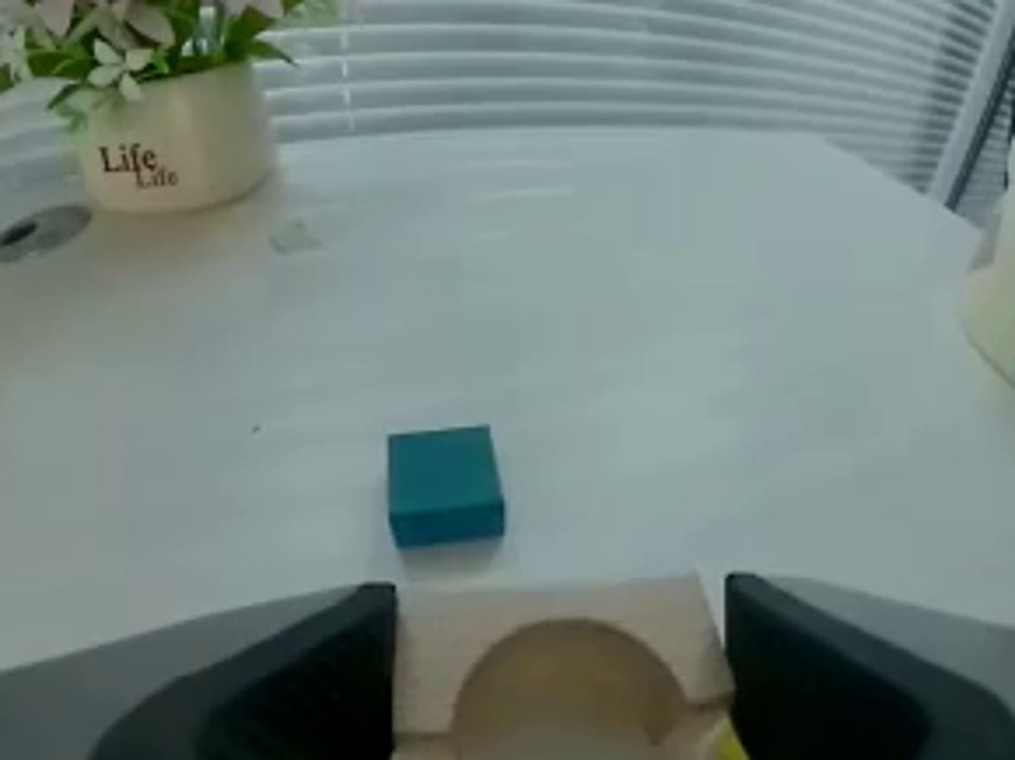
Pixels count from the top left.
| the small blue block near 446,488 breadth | 3 cm. |
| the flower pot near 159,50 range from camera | 20 cm. |
